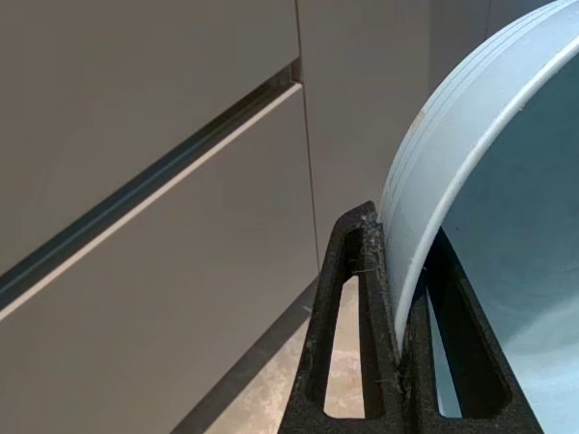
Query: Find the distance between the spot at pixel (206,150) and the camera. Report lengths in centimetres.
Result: 60.6
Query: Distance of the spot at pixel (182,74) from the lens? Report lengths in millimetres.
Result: 539
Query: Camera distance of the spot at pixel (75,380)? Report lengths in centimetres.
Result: 56.6
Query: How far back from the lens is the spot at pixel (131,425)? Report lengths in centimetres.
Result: 65.8
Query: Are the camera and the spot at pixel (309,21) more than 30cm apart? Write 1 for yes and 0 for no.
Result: 1
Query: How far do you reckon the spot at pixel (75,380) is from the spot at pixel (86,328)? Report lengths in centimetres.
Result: 5.2
